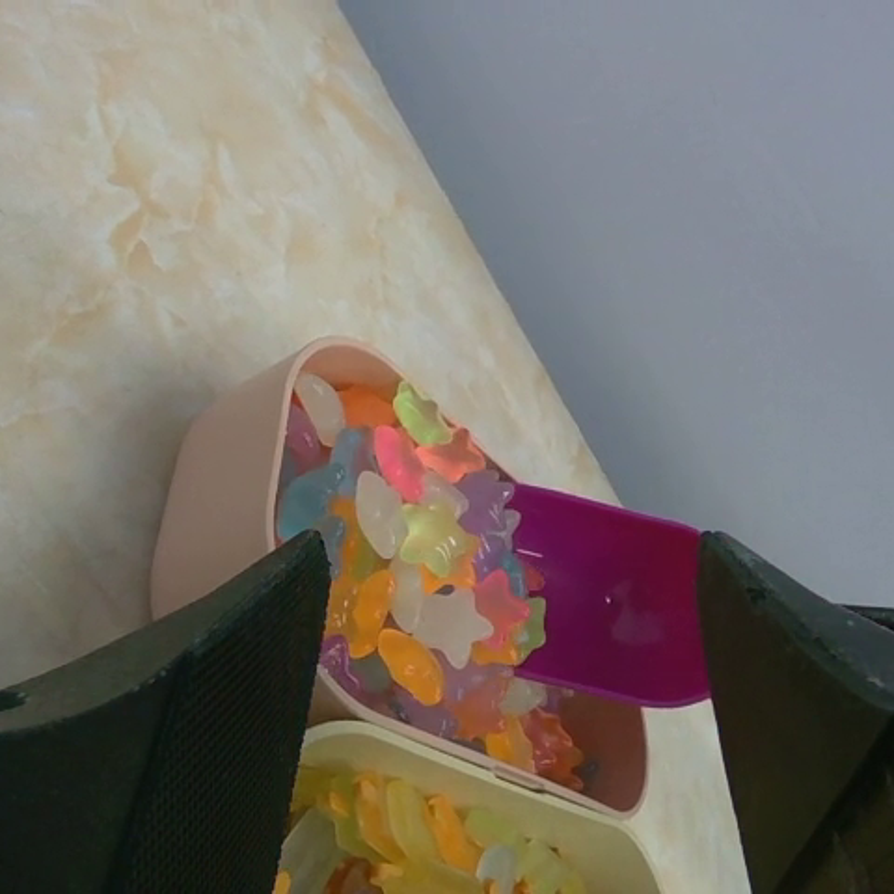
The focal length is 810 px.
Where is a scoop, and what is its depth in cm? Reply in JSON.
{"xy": [611, 554], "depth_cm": 25.8}
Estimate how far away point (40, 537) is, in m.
0.163
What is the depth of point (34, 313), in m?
0.181
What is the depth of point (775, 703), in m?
0.105
